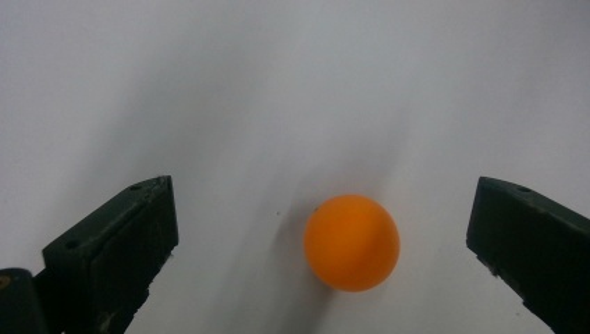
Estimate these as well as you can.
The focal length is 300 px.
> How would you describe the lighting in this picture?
Dim and soft, with faint shadows.
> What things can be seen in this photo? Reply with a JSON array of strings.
["orange ball", "black gripper fingers", "pale plain surface"]
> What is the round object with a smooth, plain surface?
It is an orange ball that looks like a ping-pong ball.
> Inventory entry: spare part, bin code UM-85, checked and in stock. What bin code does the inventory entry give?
The bin code given is UM-85.
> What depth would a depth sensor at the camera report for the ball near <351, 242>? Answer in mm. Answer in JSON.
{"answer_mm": 116}
